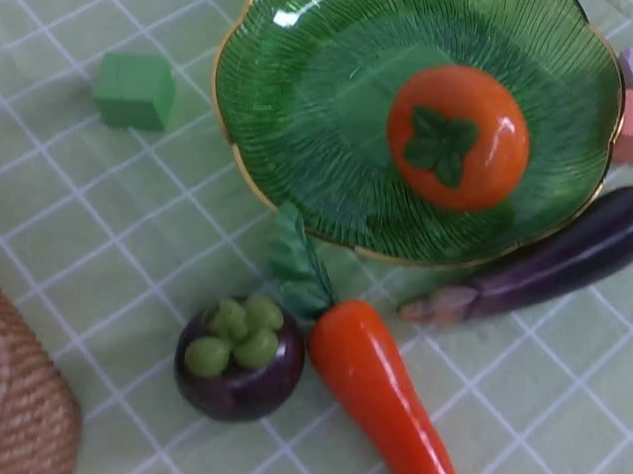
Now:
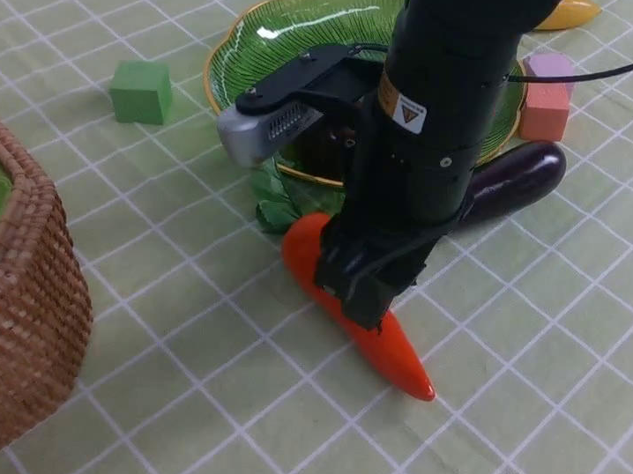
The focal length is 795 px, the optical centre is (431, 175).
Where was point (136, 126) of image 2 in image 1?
[130, 132]
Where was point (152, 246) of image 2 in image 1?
[152, 314]
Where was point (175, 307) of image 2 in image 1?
[179, 406]
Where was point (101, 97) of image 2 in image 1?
[86, 88]
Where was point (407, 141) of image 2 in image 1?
moved
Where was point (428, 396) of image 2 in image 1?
out of view
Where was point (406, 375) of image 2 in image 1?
out of view
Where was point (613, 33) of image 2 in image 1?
out of view
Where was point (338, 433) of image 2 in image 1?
out of view
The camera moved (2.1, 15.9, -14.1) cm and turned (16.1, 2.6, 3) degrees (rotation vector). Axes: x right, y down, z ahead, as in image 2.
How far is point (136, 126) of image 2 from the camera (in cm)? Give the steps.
In image 1: (130, 132)
Lens distortion: small
Without the rotation = (130, 132) rotated by (-16.1, -2.6, -3) degrees = (83, 378)
Shift in y = 378 − 126 = 252 px
Pixels from centre = 378 − 175 = 203 px
Depth = (focal length × move down − pixels from centre × move ahead) / shift = (795 × 15.9 − 203 × (-14.1)) / 252 = (12640.5 − (-2862.3)) / 252 = 15502.8 / 252 = 61.5 cm
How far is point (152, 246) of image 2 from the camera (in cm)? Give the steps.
In image 1: (152, 314)
Lens distortion: small
Without the rotation = (152, 314) rotated by (-16.1, -2.6, -3) degrees = (95, 586)
Shift in y = 586 − 246 = 340 px
Pixels from centre = 586 − 175 = 411 px
Depth = (focal length × move down − pixels from centre × move ahead) / shift = (795 × 15.9 − 411 × (-14.1)) / 340 = (12640.5 − (-5795.1)) / 340 = 18435.6 / 340 = 54.2 cm
